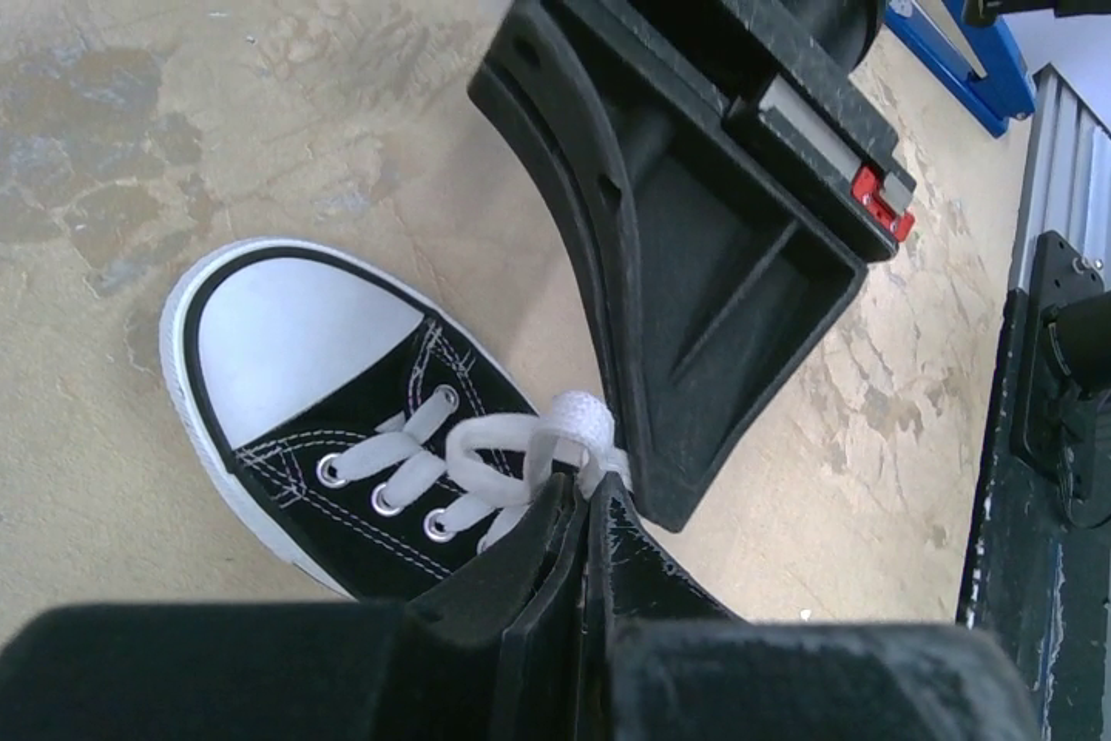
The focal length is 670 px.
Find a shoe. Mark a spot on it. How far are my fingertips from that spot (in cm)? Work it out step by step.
Where the fingertips would meet: at (589, 489), depth ≈ 14.8 cm
Shoe: at (380, 448), depth ≈ 18.6 cm
Ahead = object depth - fingertip depth = 18.6 - 14.8 = 3.8 cm
Right of the fingertips ≈ -6.1 cm
Down from the fingertips ≈ -0.5 cm
Straight-line distance = sqrt(ahead^2 + right^2 + down^2) = sqrt(3.8^2 + (-6.1)^2 + (-0.5)^2) = 7.2 cm
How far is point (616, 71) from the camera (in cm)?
13.5
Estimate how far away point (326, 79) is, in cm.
25.8
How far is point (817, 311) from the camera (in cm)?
16.2
